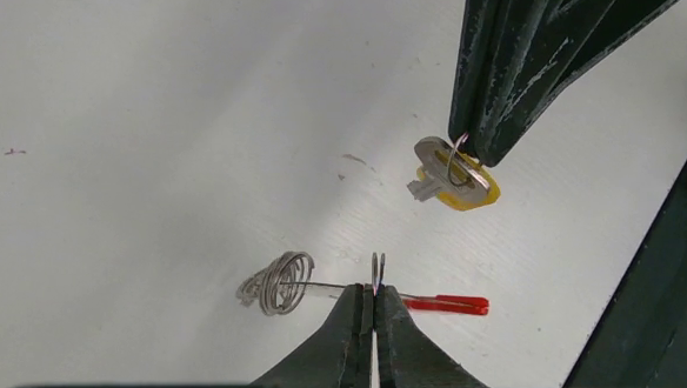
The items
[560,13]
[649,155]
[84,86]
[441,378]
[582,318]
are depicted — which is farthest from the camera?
[649,155]

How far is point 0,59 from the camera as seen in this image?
34.4 centimetres

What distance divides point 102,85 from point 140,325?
0.521ft

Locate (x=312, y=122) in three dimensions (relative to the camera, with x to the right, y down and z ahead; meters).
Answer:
(-0.021, -0.050, 0.370)

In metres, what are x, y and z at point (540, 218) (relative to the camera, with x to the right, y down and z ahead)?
(0.154, 0.019, 0.389)

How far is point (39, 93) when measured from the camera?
345 mm

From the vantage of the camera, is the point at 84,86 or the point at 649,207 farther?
the point at 649,207

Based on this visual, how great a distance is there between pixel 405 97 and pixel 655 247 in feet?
0.80

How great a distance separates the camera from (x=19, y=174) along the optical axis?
337mm

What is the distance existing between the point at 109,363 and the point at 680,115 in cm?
48.1

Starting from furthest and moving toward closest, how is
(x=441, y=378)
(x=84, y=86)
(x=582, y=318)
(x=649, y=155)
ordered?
(x=649, y=155)
(x=582, y=318)
(x=84, y=86)
(x=441, y=378)

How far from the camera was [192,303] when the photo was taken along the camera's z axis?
1.124ft

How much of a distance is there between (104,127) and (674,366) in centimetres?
47.1

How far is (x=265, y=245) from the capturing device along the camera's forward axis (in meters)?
0.35

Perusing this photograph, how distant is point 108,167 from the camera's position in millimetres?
345

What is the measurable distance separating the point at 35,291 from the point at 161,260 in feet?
0.25

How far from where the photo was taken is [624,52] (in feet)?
1.37

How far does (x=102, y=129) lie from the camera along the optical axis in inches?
13.68

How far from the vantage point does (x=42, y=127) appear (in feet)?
1.12

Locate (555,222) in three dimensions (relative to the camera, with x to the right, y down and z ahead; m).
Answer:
(0.167, 0.023, 0.390)

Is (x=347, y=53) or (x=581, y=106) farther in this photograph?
(x=581, y=106)

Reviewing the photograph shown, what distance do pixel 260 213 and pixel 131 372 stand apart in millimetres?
132

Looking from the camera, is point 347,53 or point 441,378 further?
point 347,53
